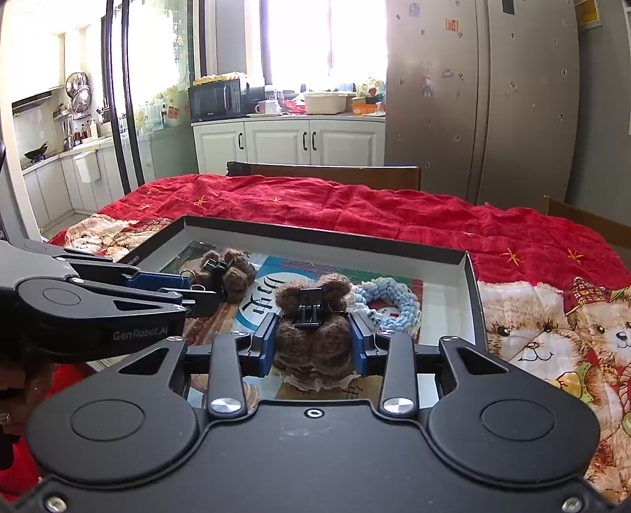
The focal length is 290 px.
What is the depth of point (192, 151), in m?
2.10
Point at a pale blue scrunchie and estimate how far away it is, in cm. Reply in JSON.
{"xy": [386, 289], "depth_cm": 23.5}
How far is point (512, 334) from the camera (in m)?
0.20
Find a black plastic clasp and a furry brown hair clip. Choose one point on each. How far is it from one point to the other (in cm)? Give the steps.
Black plastic clasp: at (310, 307), depth ~ 14.3 cm
Furry brown hair clip: at (239, 275), depth ~ 24.1 cm
Difference in the image plane ~ 6.0 cm
Depth difference = 24.1 - 14.3 = 9.8 cm
Total distance = sqrt(difference in the image plane**2 + depth difference**2) = sqrt(6.0**2 + 9.8**2) = 11.5 cm
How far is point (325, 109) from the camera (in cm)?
165.5
